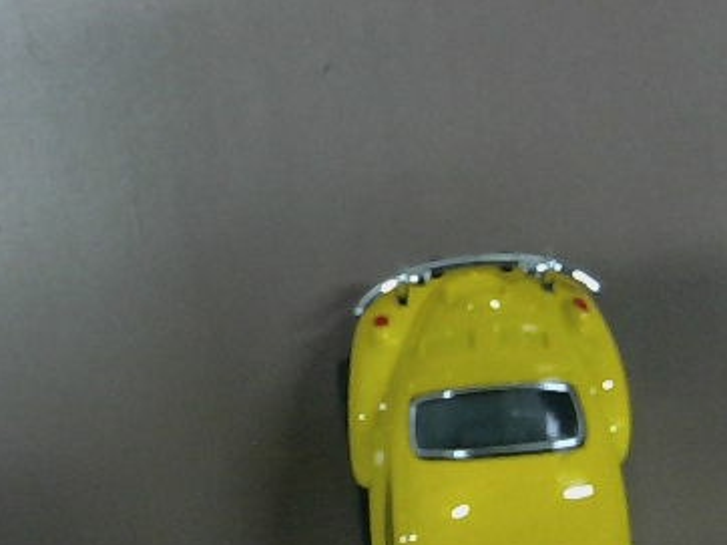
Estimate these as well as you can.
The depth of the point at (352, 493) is 18.0 centimetres.
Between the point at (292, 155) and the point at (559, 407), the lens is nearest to the point at (559, 407).
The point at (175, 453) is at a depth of 18.1 centimetres.
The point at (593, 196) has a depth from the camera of 17.5 centimetres.
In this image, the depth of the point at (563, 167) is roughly 17.5 centimetres.
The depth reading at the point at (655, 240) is 17.6 centimetres.
